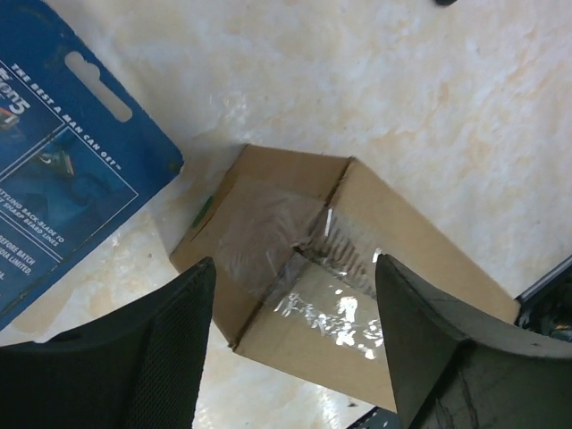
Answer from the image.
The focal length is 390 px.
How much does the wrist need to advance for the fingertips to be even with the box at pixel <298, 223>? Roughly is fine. 2 cm
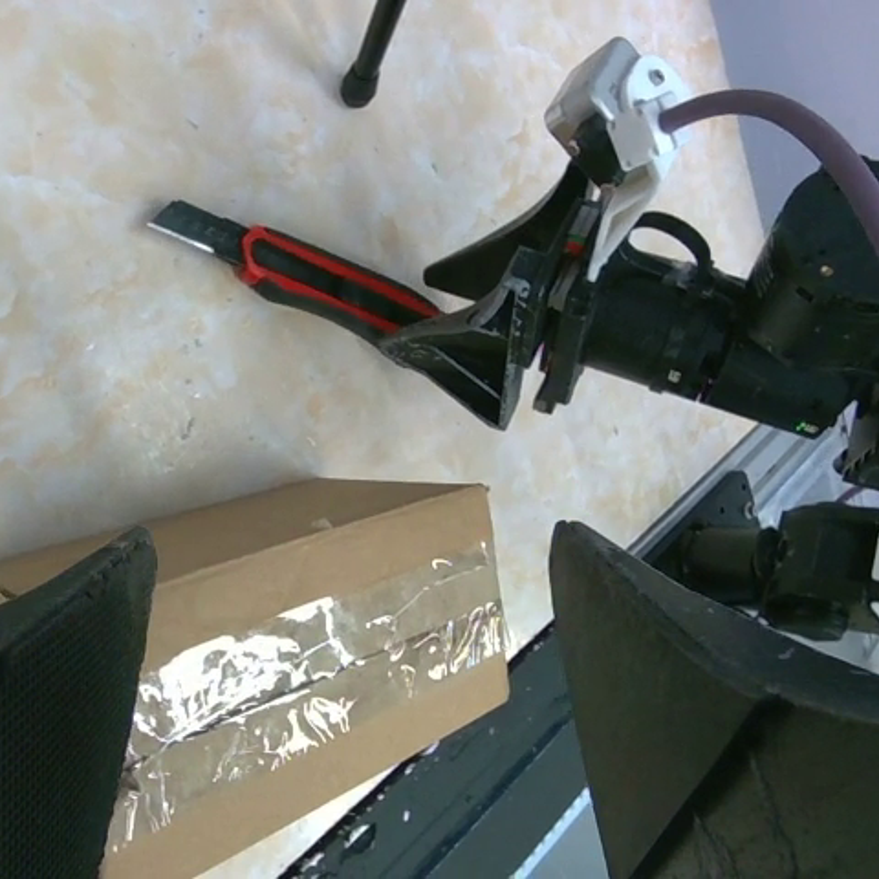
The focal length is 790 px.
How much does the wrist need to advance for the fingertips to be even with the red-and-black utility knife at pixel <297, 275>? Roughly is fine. 23 cm
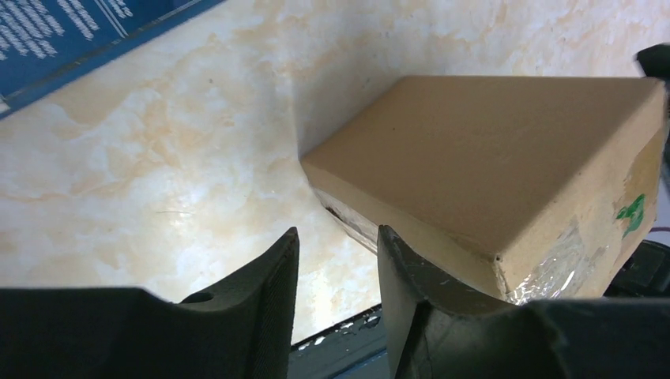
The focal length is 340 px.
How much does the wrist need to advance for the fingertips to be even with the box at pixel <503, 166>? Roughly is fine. 3 cm
